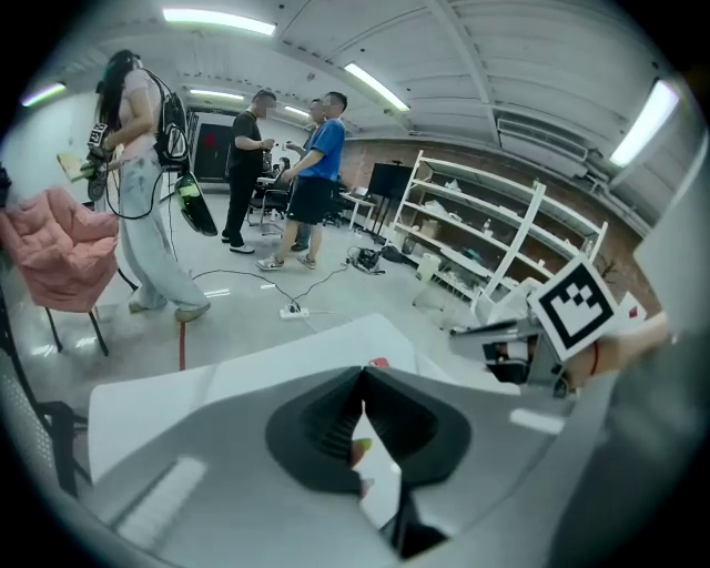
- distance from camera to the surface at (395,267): 2.598 m.
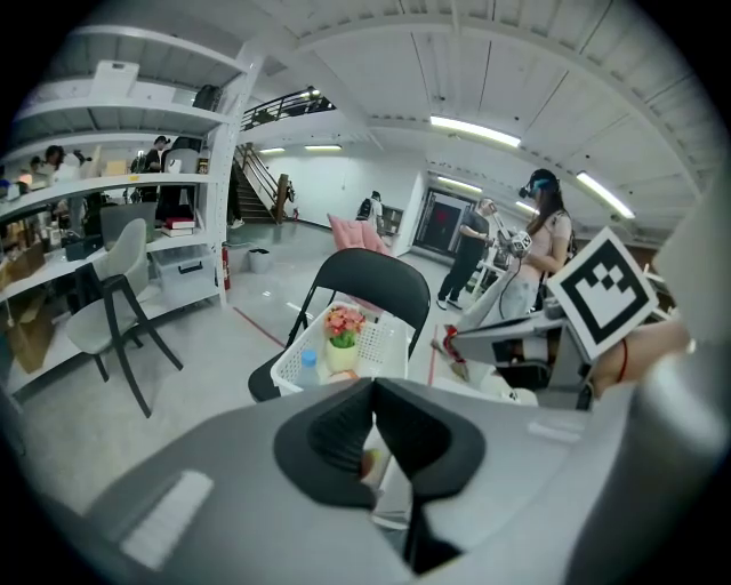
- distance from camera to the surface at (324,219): 4.648 m.
